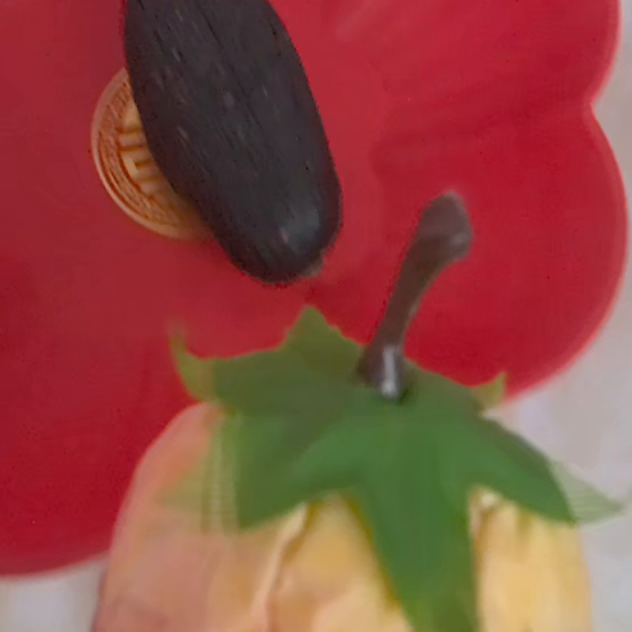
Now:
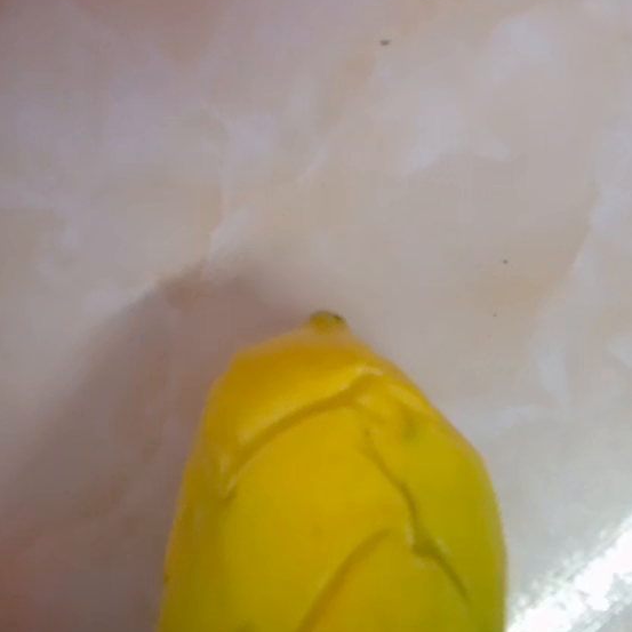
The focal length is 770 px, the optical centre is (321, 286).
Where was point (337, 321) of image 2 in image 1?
out of view
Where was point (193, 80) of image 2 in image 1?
hidden
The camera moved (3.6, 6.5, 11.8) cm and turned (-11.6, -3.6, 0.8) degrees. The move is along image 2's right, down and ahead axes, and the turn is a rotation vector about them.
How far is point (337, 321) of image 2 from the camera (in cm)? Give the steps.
Match in image 1: out of view, so can't triangulate
Depth ≈ 11.9 cm
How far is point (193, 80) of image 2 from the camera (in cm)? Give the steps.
Match in image 1: hidden, so can't triangulate
Depth ≈ 12.2 cm
